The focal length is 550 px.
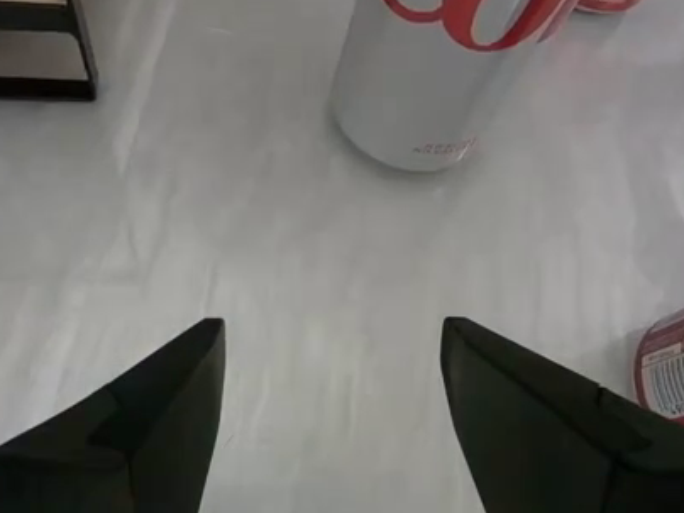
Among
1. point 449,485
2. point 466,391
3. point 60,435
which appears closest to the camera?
point 60,435

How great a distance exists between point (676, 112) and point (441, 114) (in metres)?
0.159

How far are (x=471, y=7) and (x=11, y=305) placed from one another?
0.541 feet

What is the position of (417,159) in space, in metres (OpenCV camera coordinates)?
(0.028, -0.036, 0.210)

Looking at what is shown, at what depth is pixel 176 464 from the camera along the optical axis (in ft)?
0.238

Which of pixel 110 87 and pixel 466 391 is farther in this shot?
pixel 110 87

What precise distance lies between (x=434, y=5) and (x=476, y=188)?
9.4 cm

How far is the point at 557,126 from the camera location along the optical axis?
0.258 metres

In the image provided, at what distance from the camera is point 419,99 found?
18.3 cm

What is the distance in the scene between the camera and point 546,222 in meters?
0.232

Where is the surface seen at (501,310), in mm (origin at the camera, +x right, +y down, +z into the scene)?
(58, 20, 209)

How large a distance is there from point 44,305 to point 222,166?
0.082 metres

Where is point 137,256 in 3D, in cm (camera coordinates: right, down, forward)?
(-7.1, 0.0, 18.4)

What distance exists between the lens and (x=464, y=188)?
23.0 cm

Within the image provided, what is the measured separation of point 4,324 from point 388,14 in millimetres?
154

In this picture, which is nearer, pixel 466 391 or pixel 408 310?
pixel 466 391

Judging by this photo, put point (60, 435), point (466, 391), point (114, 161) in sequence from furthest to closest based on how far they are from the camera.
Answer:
1. point (114, 161)
2. point (466, 391)
3. point (60, 435)

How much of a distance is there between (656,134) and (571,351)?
12.7cm

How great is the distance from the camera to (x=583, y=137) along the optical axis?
0.258 metres

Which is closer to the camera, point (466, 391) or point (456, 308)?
point (466, 391)

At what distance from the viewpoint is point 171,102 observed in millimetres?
216

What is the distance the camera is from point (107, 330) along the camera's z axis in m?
0.171

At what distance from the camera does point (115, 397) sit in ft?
0.225
